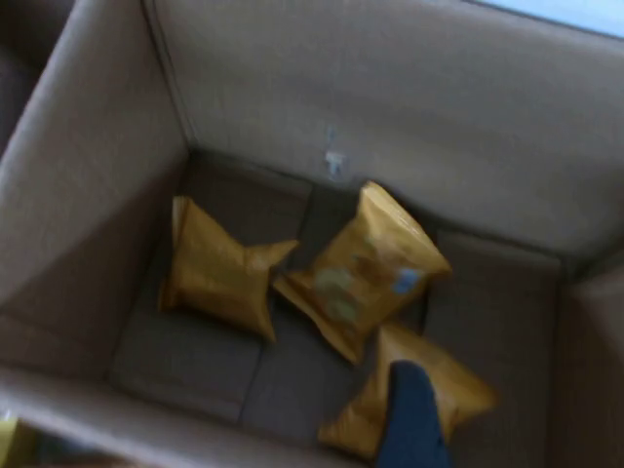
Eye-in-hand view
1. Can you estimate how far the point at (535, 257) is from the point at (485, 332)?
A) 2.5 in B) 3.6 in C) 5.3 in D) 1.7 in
A) 2.5 in
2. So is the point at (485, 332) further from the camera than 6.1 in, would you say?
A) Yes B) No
A) Yes
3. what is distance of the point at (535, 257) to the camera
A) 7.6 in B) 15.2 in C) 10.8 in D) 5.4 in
B) 15.2 in
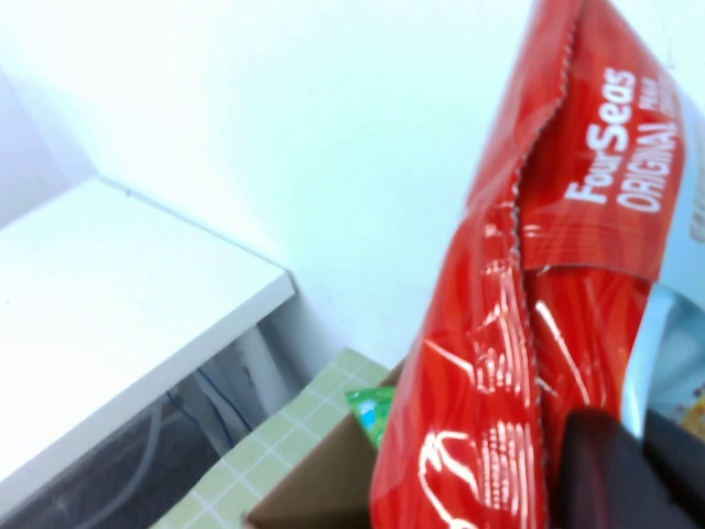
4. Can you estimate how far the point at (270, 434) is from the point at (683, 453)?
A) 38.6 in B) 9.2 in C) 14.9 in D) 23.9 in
D) 23.9 in
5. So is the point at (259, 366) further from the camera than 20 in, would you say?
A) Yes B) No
A) Yes
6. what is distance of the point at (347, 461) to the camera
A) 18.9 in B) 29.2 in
A) 18.9 in
